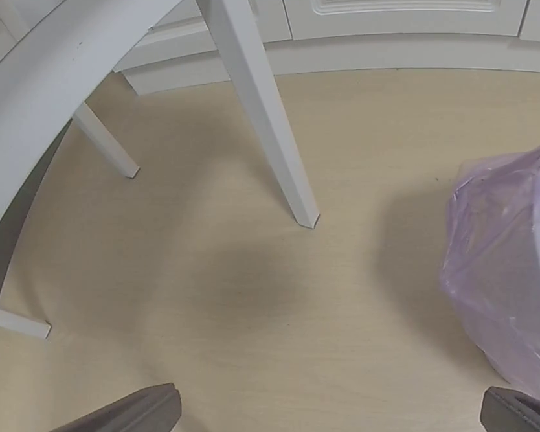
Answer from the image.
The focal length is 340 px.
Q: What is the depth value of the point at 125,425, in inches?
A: 2.8 inches
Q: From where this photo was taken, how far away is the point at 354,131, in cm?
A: 53.9 centimetres
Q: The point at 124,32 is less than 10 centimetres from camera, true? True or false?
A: false
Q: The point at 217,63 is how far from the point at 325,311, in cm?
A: 52.8 centimetres
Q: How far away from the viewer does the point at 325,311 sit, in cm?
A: 41.3 centimetres
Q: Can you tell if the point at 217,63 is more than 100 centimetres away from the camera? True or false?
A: false
